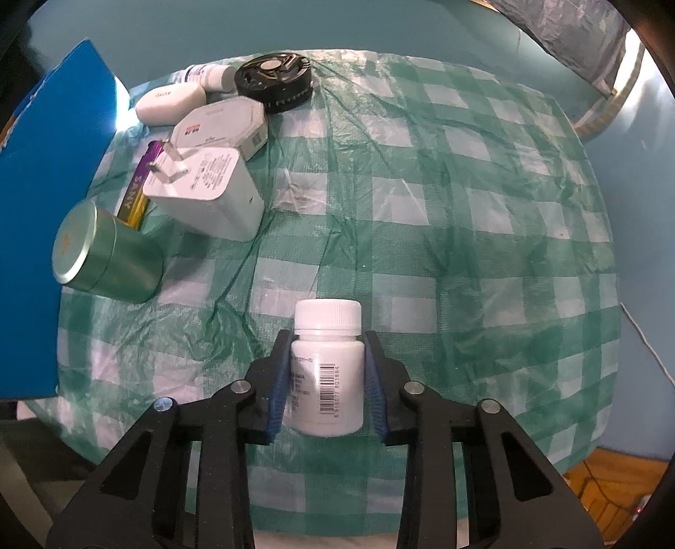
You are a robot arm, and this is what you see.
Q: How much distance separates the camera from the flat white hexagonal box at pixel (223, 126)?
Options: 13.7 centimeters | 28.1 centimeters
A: 13.7 centimeters
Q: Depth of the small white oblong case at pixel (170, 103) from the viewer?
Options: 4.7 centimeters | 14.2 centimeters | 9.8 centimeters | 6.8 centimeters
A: 14.2 centimeters
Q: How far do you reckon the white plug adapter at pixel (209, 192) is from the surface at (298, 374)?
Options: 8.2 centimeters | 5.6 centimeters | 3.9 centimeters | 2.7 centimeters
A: 8.2 centimeters
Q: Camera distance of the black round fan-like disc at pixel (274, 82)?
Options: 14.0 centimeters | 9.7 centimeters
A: 14.0 centimeters
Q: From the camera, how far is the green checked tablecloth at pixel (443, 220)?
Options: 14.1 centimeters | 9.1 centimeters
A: 14.1 centimeters
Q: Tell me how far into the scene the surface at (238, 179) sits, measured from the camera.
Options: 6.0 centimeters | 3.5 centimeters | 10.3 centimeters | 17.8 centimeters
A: 10.3 centimeters
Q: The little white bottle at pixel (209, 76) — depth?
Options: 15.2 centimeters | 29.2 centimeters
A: 15.2 centimeters
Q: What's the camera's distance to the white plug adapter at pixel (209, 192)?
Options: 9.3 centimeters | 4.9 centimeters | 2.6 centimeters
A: 9.3 centimeters
